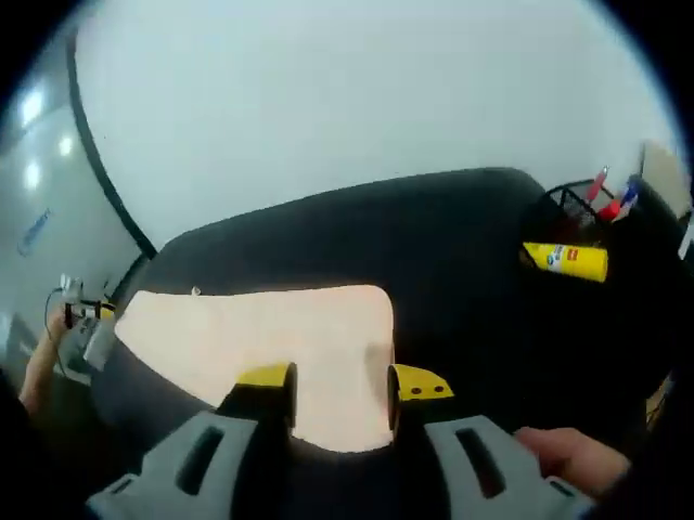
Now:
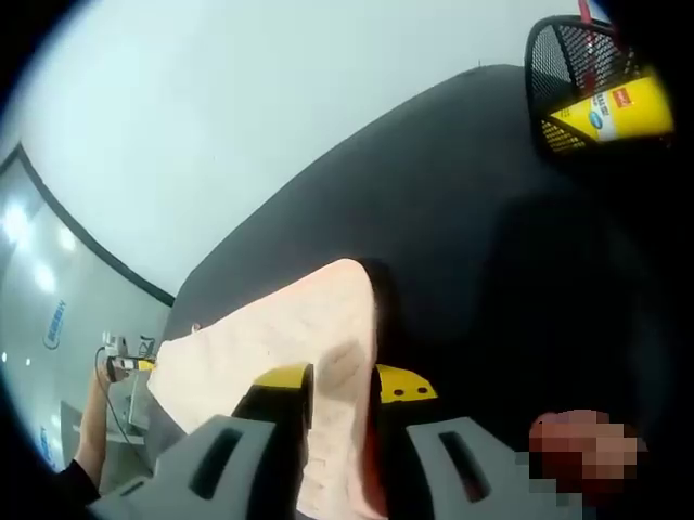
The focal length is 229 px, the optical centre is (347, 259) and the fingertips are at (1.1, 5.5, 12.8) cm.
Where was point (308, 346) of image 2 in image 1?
[356, 315]
